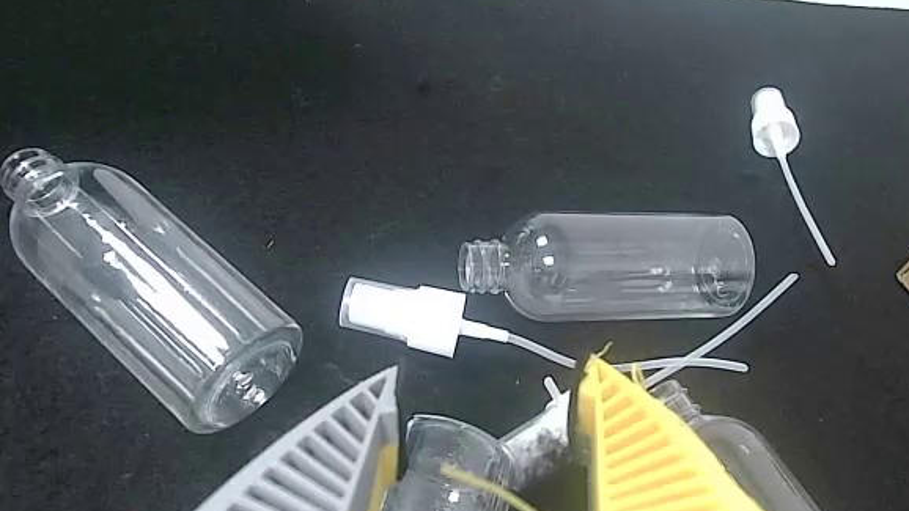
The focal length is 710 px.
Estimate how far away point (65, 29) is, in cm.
32.2
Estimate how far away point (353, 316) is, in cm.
24.7
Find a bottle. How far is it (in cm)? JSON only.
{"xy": [197, 334], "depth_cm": 20.4}
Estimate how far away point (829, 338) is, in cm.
31.0
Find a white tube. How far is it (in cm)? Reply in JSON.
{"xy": [791, 279], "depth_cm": 32.9}
